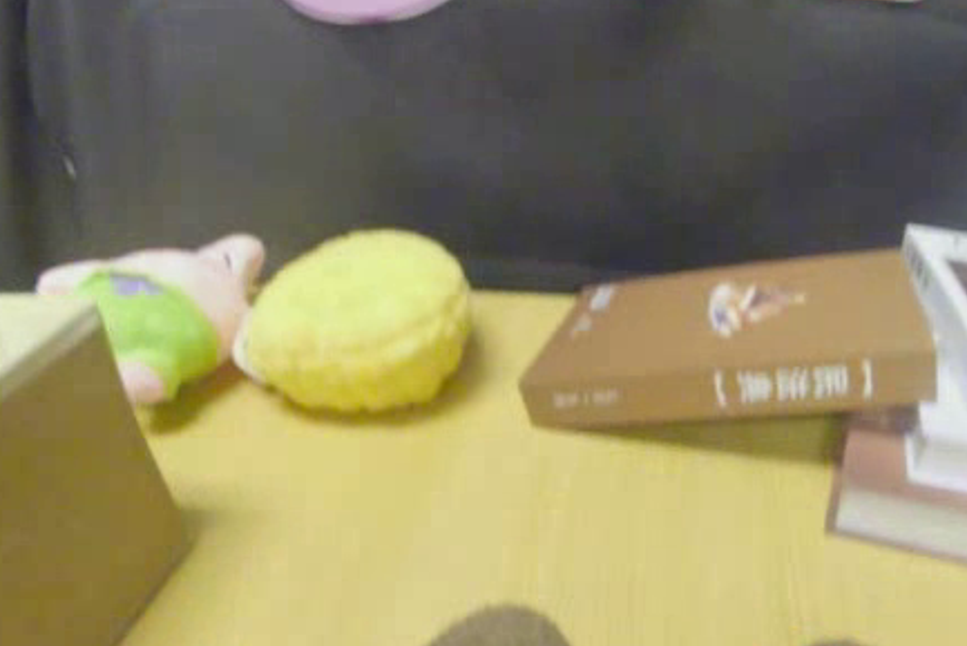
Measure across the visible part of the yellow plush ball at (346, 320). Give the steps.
Physical size ≈ 15.6 cm
Opposite edges: (246, 320), (467, 320)
Apparent size = 467 − 246 = 221 px
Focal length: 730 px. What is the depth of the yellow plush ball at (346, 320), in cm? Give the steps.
Distance = focal length × physical size / apparent size = 730 × 15.6 / 221 = 51.5 cm
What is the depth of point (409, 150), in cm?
76.1
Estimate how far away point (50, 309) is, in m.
0.315
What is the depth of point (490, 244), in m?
0.806
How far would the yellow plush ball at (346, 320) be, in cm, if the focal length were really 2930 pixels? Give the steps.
Distance = focal length × physical size / apparent size = 2930 × 15.6 / 221 = 206.8 cm
